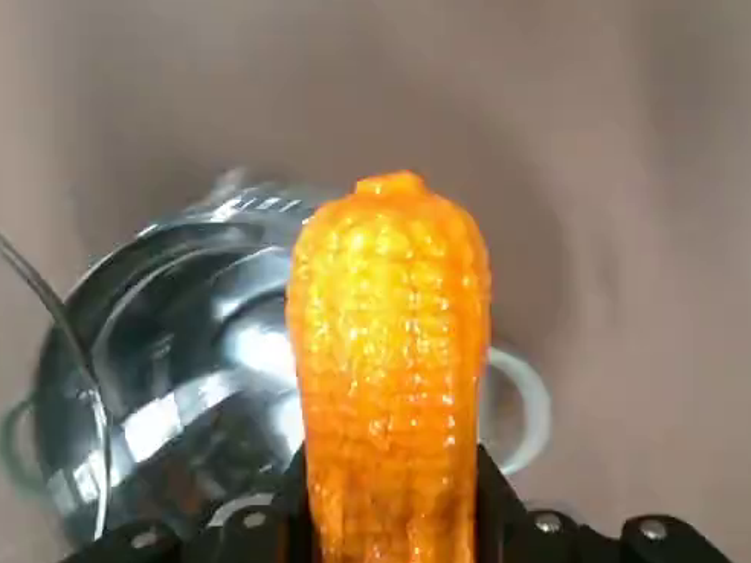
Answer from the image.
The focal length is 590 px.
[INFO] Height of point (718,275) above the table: 0.0 centimeters
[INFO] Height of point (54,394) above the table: 7.3 centimeters
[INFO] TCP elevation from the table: 26.3 centimeters
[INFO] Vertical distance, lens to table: 41.0 centimeters
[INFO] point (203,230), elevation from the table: 5.9 centimeters
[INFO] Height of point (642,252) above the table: 0.0 centimeters
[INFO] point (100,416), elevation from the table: 7.5 centimeters
